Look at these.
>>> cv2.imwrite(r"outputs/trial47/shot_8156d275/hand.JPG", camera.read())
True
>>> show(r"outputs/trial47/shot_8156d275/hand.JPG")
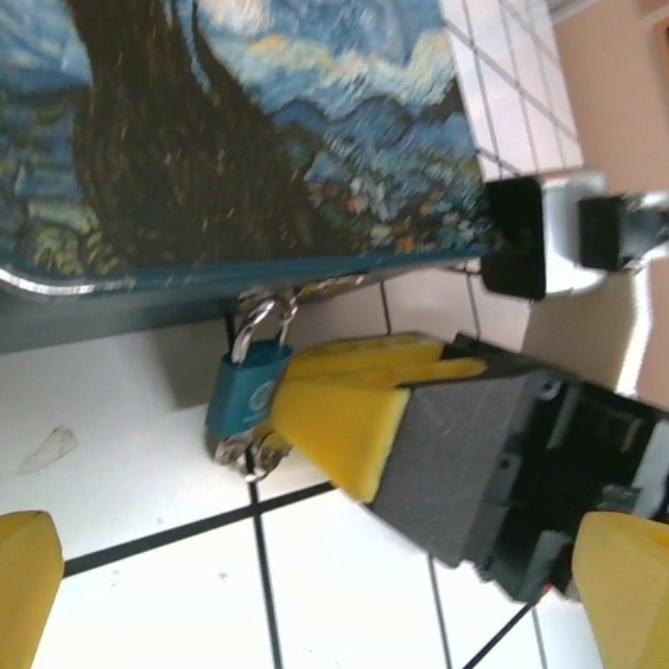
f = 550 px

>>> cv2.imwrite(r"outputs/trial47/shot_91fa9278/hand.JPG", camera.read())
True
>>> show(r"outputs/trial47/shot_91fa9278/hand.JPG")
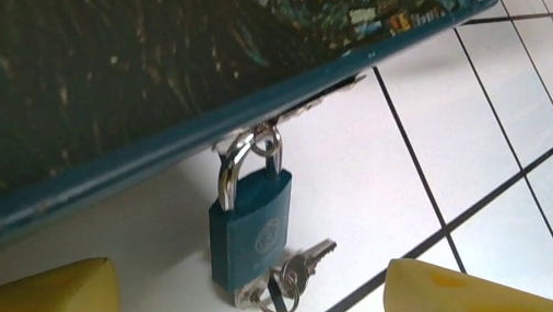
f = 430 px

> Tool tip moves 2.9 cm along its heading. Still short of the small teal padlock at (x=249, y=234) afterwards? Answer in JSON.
{"estimate": false}
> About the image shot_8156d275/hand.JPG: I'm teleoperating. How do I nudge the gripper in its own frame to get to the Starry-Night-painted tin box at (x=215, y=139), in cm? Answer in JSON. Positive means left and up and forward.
{"left_cm": 1.9, "up_cm": 6.0, "forward_cm": 3.7}
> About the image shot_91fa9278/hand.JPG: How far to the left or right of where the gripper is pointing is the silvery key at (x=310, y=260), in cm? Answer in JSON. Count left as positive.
{"left_cm": -2.1}
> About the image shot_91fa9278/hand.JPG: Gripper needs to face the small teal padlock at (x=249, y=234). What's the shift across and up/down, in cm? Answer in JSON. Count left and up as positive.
{"left_cm": 0.0, "up_cm": 0.1}
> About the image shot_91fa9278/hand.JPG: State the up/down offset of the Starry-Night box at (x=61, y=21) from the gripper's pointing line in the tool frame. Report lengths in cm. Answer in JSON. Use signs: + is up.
{"up_cm": 6.1}
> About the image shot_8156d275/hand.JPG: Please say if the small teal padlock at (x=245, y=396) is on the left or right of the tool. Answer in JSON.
{"estimate": "left"}
